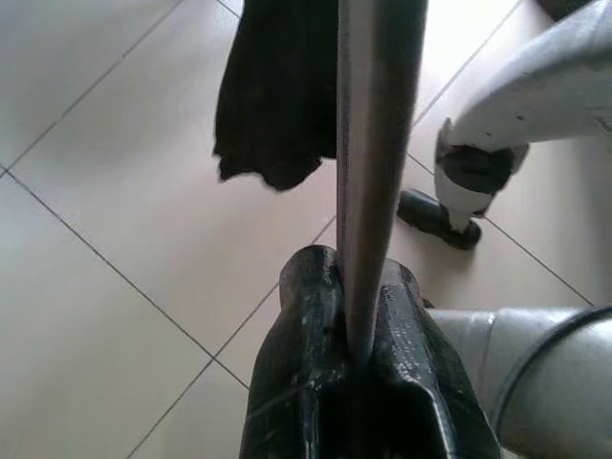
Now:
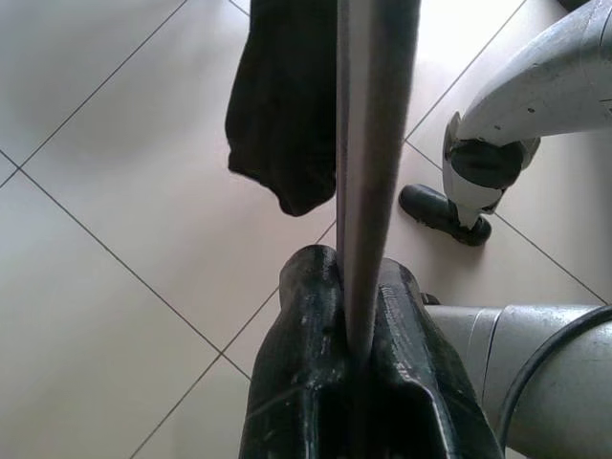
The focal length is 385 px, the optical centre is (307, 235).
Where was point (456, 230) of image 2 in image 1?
[448, 234]
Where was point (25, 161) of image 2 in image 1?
[13, 163]
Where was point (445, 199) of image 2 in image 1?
[437, 203]
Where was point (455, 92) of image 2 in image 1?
[446, 98]
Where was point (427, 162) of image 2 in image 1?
[420, 167]
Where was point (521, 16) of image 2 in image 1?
[510, 25]
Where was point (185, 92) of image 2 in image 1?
[177, 95]
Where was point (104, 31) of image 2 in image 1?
[95, 32]
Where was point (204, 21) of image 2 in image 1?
[197, 24]
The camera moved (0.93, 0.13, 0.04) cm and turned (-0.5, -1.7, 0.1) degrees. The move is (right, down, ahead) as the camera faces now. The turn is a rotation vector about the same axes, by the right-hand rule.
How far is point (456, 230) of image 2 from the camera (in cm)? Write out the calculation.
Match in image 1: (448, 234)
Lens distortion: small
Corrected for the turn = (448, 234) rotated by (0.5, 1.7, -0.1) degrees = (461, 230)
Parallax in x = 461 - 456 = 5 px, too small to triangulate
Depth ≈ 76.8 cm
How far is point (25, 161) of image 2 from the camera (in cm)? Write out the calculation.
Match in image 1: (13, 163)
Lens distortion: small
Corrected for the turn = (13, 163) rotated by (0.5, 1.7, -0.1) degrees = (30, 162)
Parallax in x = 30 - 25 = 5 px, too small to triangulate
Depth ≈ 78.7 cm
